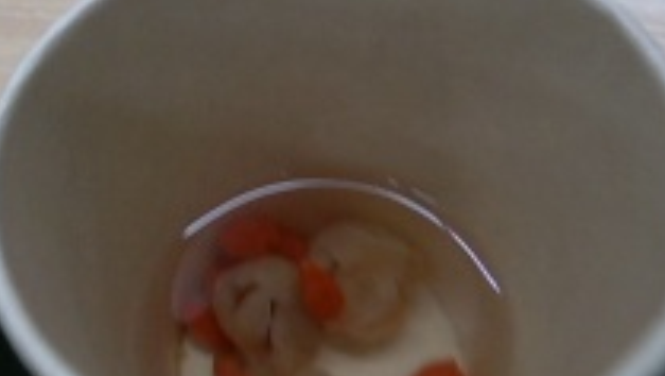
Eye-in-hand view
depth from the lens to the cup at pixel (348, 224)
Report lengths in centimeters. 13.6 centimeters
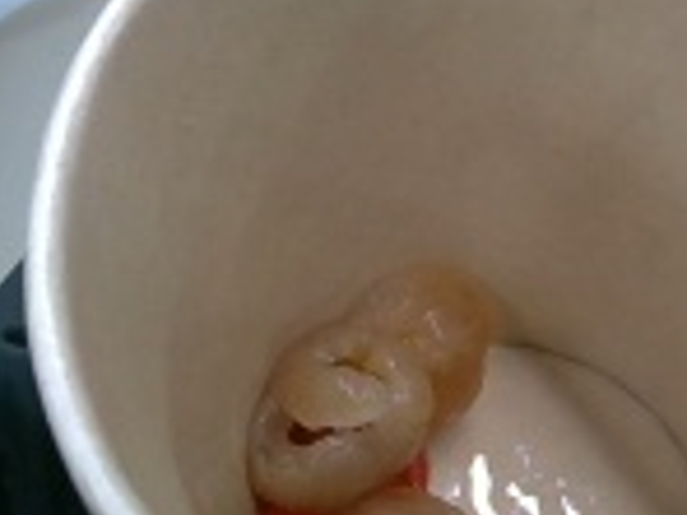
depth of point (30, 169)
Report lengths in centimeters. 37.2 centimeters
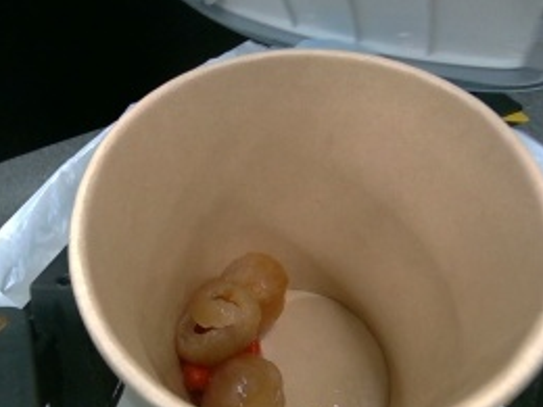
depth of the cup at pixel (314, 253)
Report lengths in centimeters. 15.1 centimeters
